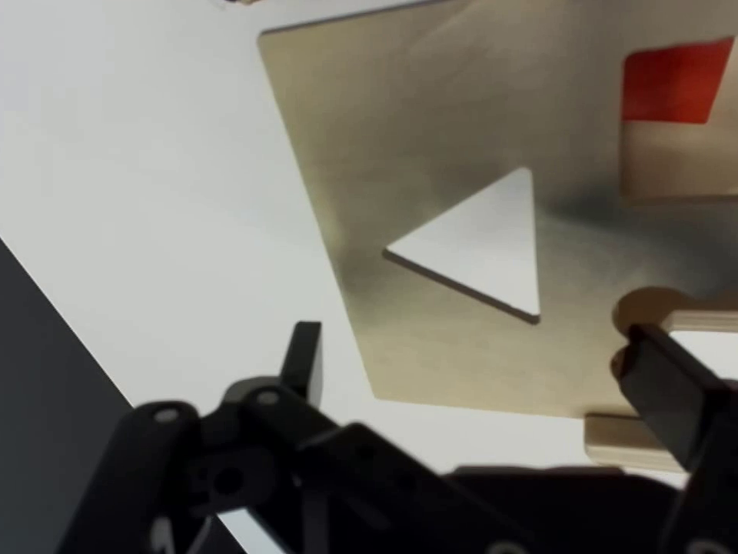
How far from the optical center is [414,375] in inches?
7.92

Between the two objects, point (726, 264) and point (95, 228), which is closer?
point (726, 264)

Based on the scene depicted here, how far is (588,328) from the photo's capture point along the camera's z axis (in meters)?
0.166

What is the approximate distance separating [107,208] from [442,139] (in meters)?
0.292

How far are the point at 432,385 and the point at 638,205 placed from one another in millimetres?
94

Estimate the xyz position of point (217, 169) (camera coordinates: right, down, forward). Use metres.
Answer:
(-0.086, -0.061, 0.319)

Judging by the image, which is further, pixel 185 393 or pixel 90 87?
pixel 185 393

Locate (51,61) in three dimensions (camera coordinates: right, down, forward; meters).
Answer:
(-0.174, -0.118, 0.309)

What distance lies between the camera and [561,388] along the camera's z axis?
0.597ft

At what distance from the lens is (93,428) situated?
0.688 metres

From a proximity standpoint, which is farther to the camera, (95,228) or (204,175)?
(95,228)

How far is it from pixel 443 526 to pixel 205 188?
29.1 cm

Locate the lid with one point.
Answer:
[400,115]

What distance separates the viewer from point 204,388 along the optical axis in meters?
0.475

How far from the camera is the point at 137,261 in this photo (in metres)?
0.392

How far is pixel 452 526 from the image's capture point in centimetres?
7.3

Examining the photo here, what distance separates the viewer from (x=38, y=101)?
33.0 cm

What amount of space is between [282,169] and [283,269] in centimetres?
7.3
